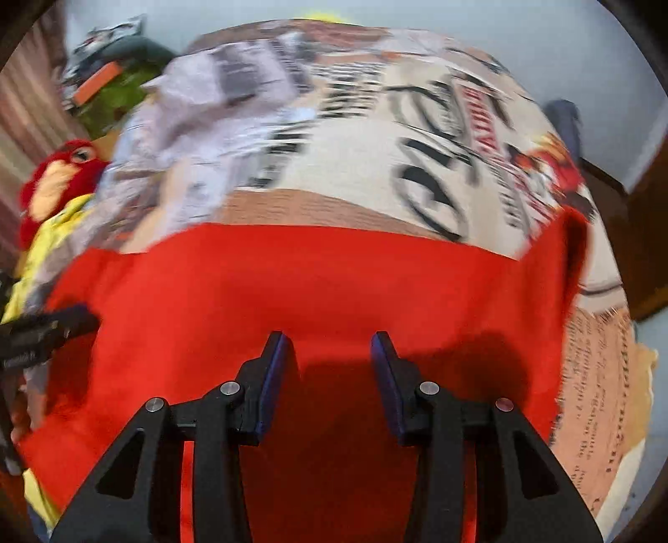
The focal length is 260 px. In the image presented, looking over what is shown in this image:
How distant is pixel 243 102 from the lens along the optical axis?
311 millimetres

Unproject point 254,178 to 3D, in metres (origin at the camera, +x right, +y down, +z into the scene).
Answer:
(-0.059, -0.082, 0.199)

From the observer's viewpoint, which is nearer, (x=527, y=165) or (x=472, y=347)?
(x=472, y=347)

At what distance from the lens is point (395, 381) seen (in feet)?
0.26

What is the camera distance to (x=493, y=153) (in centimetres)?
23.9

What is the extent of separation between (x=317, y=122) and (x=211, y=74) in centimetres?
27.7

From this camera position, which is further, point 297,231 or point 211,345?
point 297,231

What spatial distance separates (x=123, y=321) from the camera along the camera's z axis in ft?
0.48

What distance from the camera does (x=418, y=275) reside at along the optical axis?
131 millimetres

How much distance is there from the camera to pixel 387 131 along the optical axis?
0.18m

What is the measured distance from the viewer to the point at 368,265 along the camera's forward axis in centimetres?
13.5

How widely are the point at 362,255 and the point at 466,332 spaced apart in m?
0.07

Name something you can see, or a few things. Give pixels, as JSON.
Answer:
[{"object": "green plush", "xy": [121, 96]}]

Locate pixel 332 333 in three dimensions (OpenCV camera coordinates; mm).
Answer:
(3, 29, 126)

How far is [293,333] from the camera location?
0.13 metres

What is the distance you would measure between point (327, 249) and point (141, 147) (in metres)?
0.43

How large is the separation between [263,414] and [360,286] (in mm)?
81

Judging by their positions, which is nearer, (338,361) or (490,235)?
(338,361)
